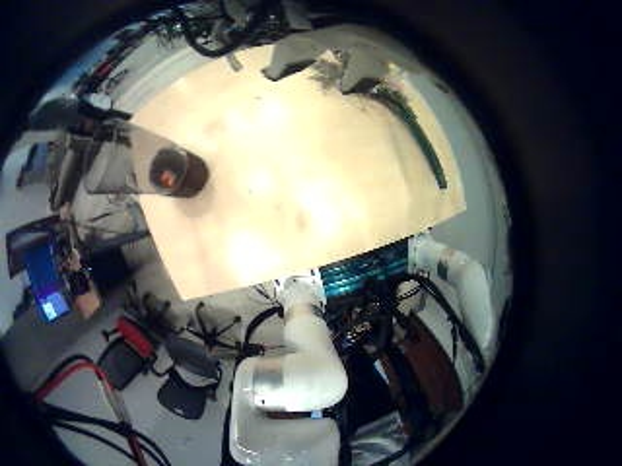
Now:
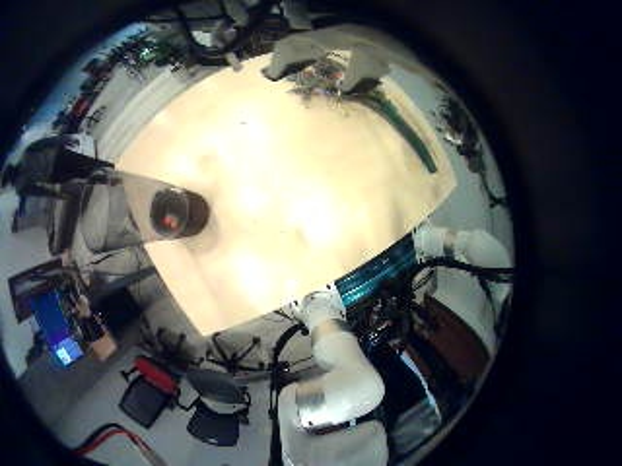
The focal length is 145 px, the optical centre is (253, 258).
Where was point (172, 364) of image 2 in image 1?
[153, 329]
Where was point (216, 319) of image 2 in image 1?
[199, 285]
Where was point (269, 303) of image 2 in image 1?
[251, 279]
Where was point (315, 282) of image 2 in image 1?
[301, 265]
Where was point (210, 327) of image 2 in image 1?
[192, 292]
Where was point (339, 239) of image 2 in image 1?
[331, 227]
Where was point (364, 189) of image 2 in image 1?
[367, 184]
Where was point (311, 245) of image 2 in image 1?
[303, 227]
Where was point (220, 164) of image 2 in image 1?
[228, 133]
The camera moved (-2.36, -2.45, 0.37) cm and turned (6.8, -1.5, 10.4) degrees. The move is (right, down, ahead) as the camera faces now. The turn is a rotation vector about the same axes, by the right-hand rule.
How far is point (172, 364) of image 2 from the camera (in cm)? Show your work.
Same point in image 1: (153, 329)
Lens distortion: too large to triangulate
Depth ~ 147.0 cm
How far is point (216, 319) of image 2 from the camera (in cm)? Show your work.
Same point in image 1: (199, 285)
Lens distortion: small
Corrected for the turn = (199, 285) rotated by (-6.8, 1.5, -10.4) degrees = (209, 312)
Parallax in x = 209 - 216 = -7 px, too small to triangulate
Depth ~ 42.5 cm
